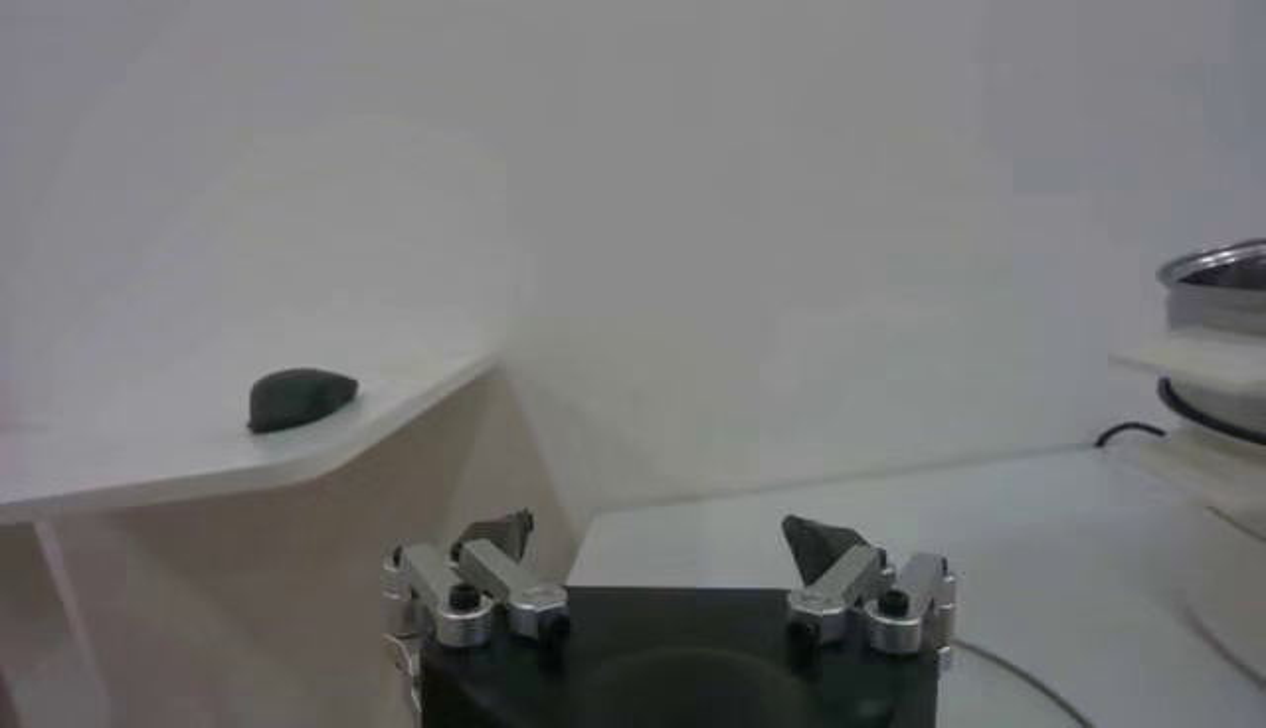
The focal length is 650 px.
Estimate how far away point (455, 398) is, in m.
0.731
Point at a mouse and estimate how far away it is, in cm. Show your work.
Pixel: (297, 394)
Edge pixels: (250, 405), (356, 388)
Apparent span = √((356 - 250)² + (405 - 388)²) = 107 px
Actual span ≈ 8.3 cm
Depth = focal length × actual span / apparent span = 650 × 8.3 / 107 = 50.4 cm
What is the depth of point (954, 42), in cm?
60.9
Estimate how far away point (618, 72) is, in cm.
63.6
